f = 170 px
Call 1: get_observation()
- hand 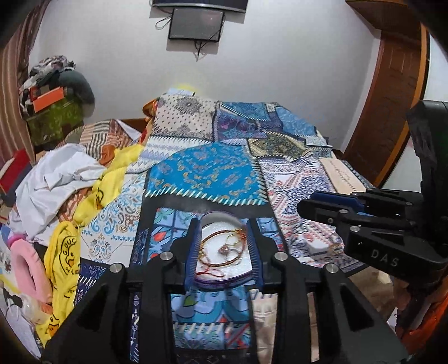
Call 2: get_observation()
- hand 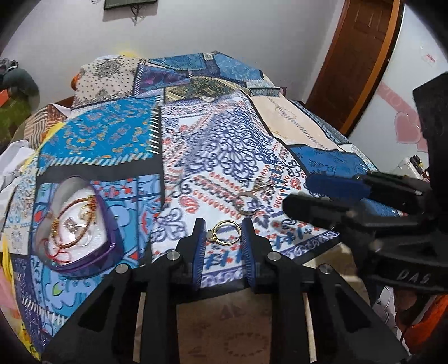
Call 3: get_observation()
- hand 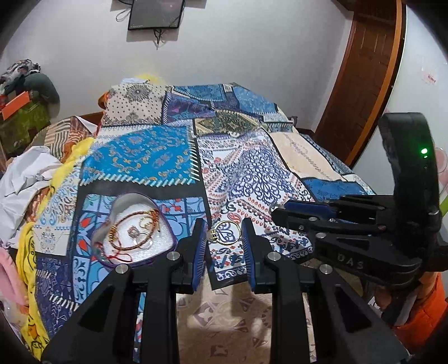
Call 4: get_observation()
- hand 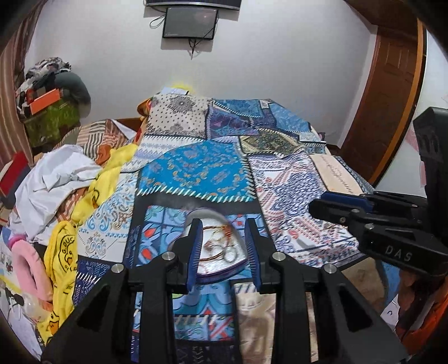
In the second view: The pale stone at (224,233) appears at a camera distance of 0.120 m.
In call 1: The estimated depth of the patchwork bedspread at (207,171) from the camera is 0.338 m.
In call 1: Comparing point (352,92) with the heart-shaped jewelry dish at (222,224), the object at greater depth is point (352,92).
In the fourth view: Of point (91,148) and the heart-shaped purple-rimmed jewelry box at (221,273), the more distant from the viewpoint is point (91,148).
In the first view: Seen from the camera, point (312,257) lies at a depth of 0.179 m.
